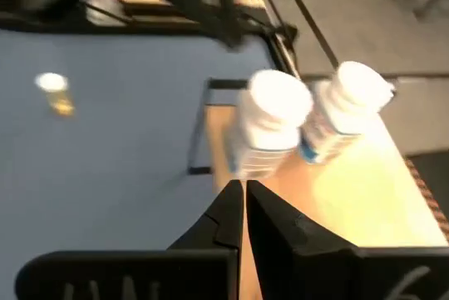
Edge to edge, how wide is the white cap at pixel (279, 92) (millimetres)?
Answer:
In reality, the white cap at pixel (279, 92) is 41 mm wide.
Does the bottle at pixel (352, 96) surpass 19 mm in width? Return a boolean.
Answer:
true
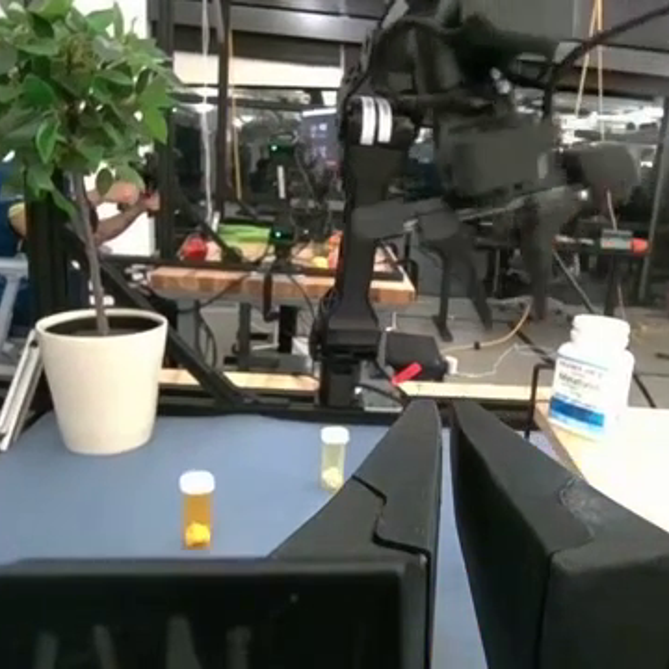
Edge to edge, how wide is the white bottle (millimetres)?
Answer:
In reality, the white bottle is 52 mm wide.
